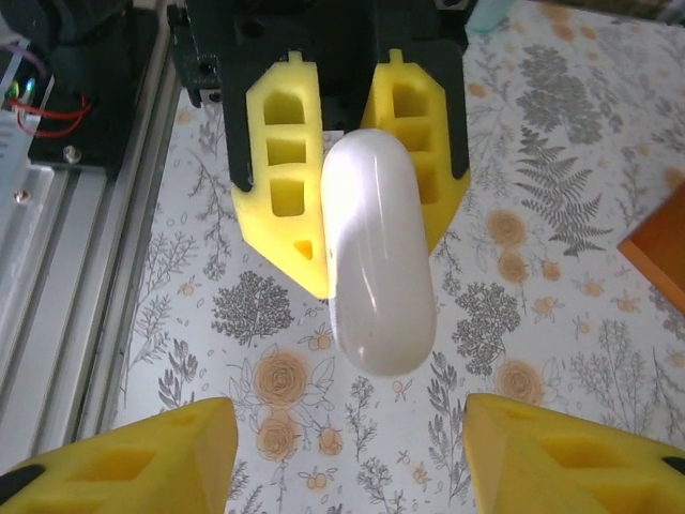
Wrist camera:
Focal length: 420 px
depth from camera for the surface at column 160, row 342
Measure in centimeters. around 31.1 cm
Report the depth value at the surface at column 216, row 200. Measure in centimeters. around 36.5 cm
How far into the scene is the surface at column 268, row 481, counting from the camera, in centimeters? around 28.7 cm
Which one is less deep in the scene, the surface at column 397, row 208 or the surface at column 516, row 336? the surface at column 397, row 208
